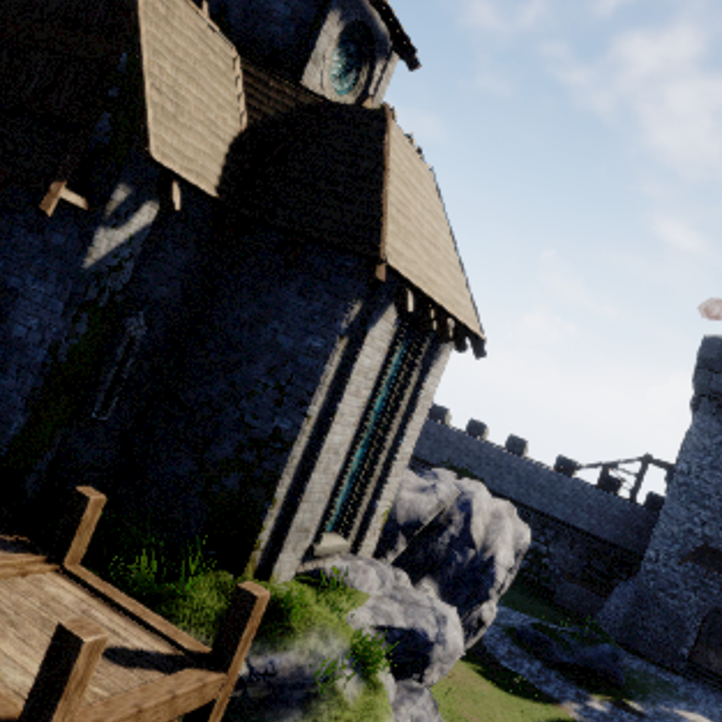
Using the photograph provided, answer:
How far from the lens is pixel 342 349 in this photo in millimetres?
12858

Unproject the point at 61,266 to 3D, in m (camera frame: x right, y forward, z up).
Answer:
(-4.46, 11.13, 1.44)

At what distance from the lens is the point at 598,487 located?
44875mm

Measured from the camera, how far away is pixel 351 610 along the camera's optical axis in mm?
14251

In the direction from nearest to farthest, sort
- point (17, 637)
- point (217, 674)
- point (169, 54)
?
point (17, 637) < point (217, 674) < point (169, 54)

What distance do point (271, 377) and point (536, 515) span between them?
35673 mm

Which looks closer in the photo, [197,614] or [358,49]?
[197,614]

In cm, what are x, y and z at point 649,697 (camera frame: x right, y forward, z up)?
(1186, 3053, -1373)

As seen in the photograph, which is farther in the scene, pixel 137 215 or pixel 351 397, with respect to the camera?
pixel 351 397

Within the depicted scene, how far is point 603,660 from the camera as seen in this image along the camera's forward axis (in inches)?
1164

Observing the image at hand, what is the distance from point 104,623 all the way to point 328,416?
16.2 feet

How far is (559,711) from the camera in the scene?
25.2 metres

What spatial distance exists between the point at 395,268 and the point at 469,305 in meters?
5.67

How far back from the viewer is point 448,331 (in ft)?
51.1

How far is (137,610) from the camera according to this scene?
10.2 meters

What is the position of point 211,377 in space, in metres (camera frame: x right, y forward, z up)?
(-2.68, 13.43, -0.26)

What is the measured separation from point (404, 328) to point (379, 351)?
118 cm

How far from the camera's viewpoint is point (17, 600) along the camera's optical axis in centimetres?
941

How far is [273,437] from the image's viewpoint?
1275cm

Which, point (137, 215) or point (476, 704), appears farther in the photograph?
point (476, 704)

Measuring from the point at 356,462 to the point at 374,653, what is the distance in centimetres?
447

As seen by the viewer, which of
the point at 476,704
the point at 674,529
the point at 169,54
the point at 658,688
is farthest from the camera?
the point at 674,529

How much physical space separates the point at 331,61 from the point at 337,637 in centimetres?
1200
